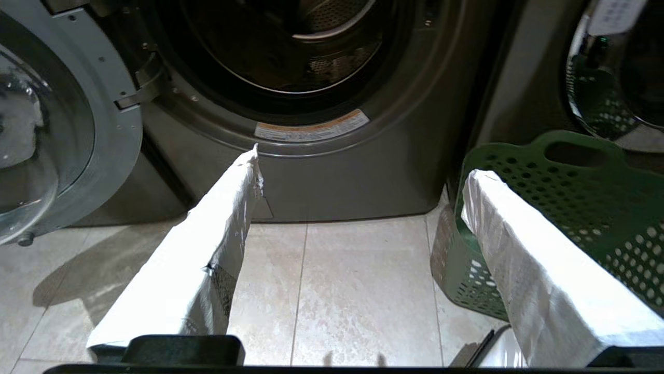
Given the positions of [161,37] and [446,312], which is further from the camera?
[446,312]

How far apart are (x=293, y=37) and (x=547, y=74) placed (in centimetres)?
72.3

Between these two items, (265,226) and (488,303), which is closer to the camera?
(488,303)

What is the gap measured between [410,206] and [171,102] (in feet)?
2.047

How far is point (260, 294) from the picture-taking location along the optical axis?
877 millimetres

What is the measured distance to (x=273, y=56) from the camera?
95.4cm

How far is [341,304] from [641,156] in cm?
71.2

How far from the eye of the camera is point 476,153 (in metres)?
0.701

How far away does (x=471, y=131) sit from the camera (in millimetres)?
731

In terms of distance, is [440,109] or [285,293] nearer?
[440,109]

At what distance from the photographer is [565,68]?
540 mm

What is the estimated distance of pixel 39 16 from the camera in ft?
1.434

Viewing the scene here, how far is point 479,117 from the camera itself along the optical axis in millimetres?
693

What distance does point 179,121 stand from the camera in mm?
678

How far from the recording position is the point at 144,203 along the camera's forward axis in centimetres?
94.4

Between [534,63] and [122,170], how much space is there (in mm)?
747

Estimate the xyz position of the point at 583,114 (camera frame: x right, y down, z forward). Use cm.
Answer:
(45.2, -13.9, 60.0)

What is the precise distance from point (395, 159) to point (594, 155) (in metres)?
0.375

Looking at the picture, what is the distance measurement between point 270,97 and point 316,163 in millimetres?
176

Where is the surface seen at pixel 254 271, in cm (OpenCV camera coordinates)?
(-20.5, 21.5, 91.4)

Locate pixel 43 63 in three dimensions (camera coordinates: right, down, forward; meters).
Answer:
(-0.407, -0.183, 0.478)
